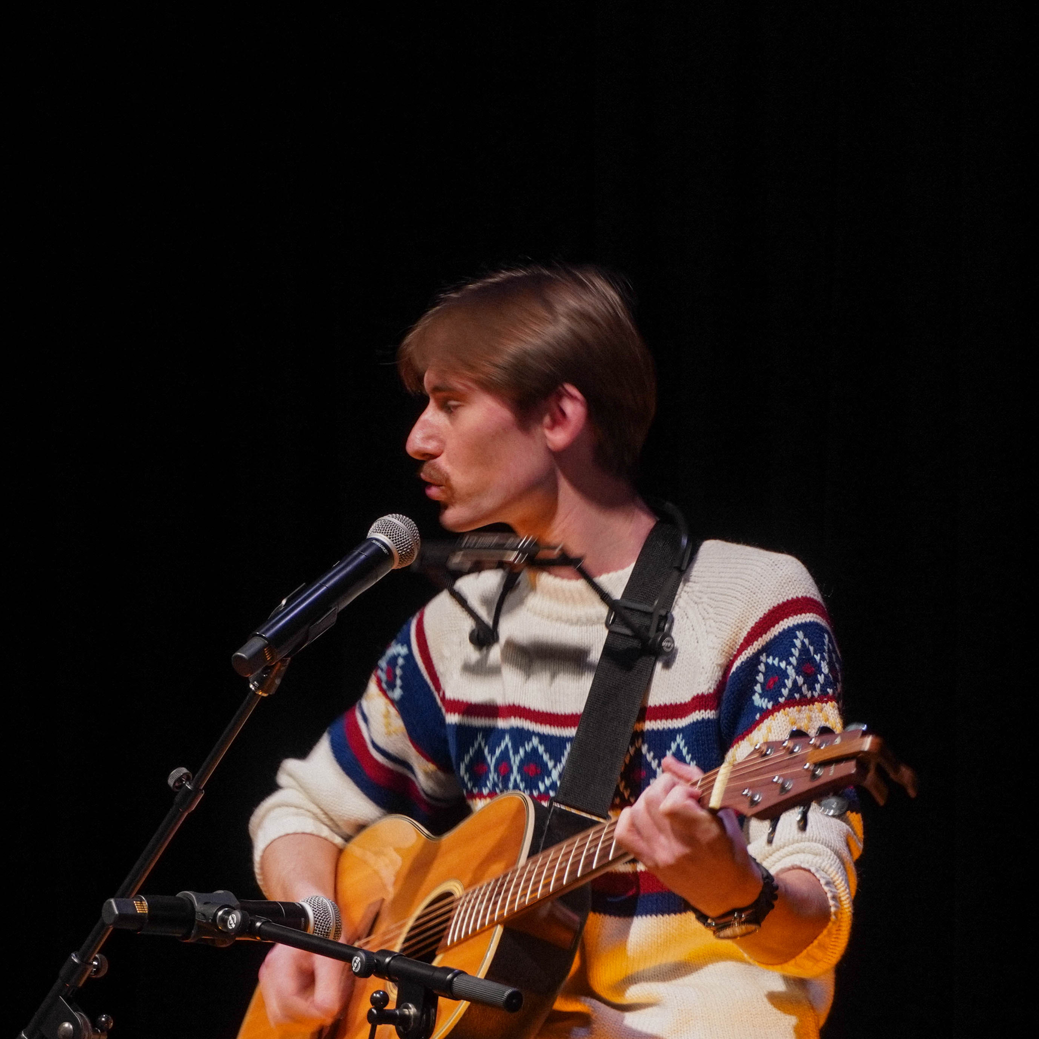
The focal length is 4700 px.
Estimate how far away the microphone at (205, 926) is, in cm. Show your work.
Edges: (100, 917), (339, 917)
Actual size across the line of sight ≈ 20.7 cm
Apparent size = 339 - 100 = 239 px
Depth = focal length · actual size / apparent size = 4700 · 20.7 / 239 = 407.1 cm
